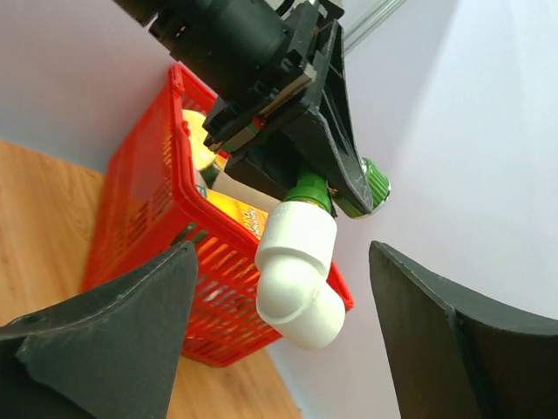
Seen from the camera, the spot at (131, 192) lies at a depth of 523 millimetres.
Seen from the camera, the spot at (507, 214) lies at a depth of 635 millimetres.
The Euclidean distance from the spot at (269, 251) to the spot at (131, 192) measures 406 millimetres.
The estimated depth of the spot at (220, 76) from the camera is 200 millimetres.
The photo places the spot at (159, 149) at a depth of 516 millimetres.
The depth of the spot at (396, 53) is 795 millimetres.
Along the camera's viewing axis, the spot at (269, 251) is 173 millimetres out.
